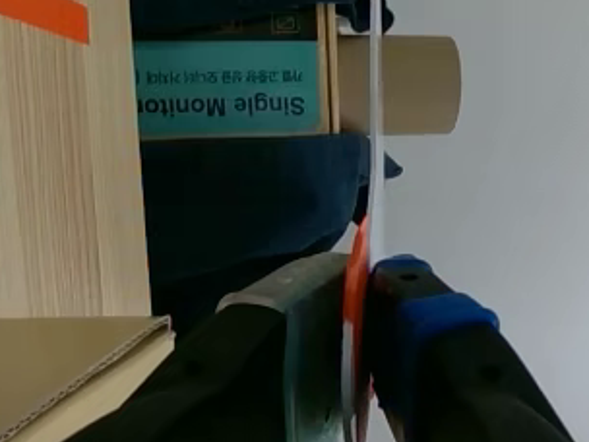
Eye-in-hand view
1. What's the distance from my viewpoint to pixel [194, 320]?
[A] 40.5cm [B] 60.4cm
B
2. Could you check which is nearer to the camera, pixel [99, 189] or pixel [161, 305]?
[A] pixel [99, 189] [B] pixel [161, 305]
A
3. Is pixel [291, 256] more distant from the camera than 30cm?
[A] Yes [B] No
A
